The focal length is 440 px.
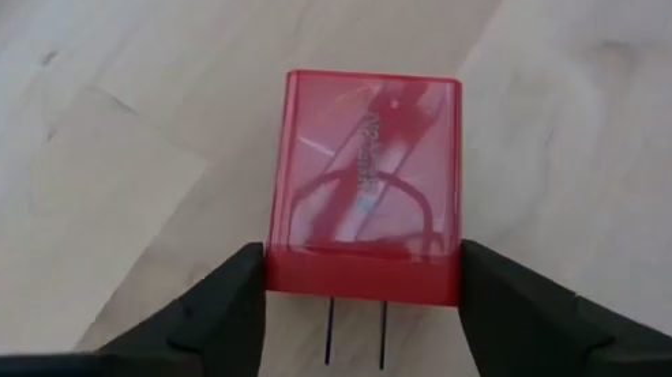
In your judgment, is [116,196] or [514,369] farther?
[116,196]

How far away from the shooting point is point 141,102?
128 millimetres

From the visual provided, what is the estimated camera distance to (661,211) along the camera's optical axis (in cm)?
12.4

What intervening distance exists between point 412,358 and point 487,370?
29 millimetres

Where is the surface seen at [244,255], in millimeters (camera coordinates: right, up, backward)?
(-20, -15, -96)

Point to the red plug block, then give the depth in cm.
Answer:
[368, 183], 10.0 cm

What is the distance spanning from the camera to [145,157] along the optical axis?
12.5 centimetres

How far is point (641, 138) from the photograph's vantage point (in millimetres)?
128

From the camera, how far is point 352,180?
0.328 ft

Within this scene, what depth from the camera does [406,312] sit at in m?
0.118

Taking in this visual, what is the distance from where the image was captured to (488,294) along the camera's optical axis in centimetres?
8.8

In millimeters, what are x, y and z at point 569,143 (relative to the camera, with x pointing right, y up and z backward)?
(66, 13, -128)

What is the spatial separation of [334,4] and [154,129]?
67mm

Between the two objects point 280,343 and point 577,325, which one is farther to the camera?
point 280,343

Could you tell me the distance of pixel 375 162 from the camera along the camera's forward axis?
10.1 cm

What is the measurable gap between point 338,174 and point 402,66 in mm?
50

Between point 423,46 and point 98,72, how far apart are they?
0.099 meters

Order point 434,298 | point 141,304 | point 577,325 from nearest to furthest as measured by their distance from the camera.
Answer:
point 577,325 < point 434,298 < point 141,304
